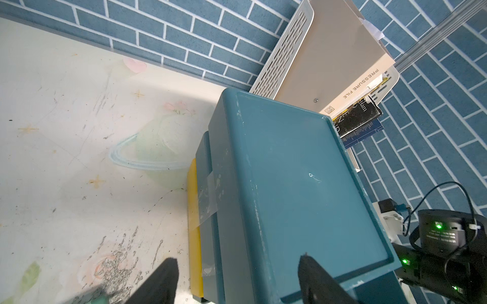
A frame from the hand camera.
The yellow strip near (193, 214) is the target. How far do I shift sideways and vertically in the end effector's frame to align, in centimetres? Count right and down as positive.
-7.6, 11.8
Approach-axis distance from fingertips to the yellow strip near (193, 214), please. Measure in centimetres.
15.9
